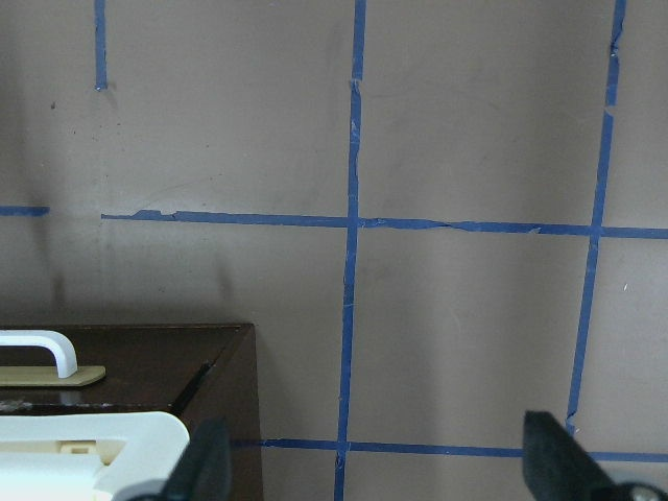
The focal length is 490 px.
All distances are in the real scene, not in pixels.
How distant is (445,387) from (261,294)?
0.698ft

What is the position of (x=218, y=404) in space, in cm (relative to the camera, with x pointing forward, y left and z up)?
(35.7, 8.6, -11.3)

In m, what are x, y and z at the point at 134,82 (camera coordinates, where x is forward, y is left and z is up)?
(0.463, 0.193, 0.160)

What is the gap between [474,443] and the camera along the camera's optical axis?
51.3cm

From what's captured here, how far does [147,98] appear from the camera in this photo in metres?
0.465

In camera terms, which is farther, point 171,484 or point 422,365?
point 422,365

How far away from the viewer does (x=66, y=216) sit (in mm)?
486

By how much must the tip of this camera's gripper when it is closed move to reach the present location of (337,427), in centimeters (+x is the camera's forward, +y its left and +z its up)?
(35.4, 1.0, -13.0)

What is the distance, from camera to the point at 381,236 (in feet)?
1.577

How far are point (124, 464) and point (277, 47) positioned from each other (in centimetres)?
37.0

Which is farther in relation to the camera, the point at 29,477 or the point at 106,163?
the point at 106,163

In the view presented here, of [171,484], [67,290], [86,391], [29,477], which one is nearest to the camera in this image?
[171,484]

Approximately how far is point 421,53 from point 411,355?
295 mm

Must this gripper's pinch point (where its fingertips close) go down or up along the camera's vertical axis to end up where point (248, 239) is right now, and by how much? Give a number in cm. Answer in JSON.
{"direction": "up", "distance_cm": 6.9}

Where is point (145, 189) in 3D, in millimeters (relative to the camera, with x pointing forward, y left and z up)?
(480, 188, 60)

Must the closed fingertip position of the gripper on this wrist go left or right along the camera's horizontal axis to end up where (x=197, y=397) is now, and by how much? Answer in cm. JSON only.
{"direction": "left", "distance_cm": 10.6}

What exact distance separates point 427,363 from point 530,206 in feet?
0.617

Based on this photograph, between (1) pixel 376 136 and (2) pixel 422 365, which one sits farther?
(2) pixel 422 365

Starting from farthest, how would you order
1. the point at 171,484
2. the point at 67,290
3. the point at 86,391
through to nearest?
the point at 67,290
the point at 86,391
the point at 171,484

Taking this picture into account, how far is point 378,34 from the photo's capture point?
0.450 metres

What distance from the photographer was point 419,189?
472 millimetres

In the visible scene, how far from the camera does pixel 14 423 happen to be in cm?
27.6

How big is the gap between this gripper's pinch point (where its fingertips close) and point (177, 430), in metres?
0.164

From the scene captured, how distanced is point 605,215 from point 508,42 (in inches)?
7.49

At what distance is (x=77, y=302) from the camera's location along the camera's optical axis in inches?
19.68

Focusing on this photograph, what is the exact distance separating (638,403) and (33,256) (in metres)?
0.640

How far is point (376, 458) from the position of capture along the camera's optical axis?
0.519m
